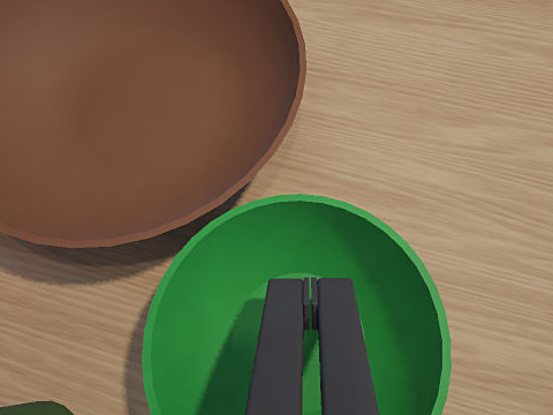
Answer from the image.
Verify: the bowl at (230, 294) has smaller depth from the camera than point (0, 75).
Yes.

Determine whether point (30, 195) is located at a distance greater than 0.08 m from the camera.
Yes.

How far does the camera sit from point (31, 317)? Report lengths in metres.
The range from the camera to point (31, 317) is 0.181 m.

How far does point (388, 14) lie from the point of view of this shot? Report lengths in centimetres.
The z-distance from the camera to point (388, 14) is 22.9 cm.

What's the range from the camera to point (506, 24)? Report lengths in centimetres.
Point (506, 24) appears at a camera distance of 21.9 cm.

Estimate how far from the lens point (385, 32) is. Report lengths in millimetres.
Point (385, 32) sits 224 mm from the camera.

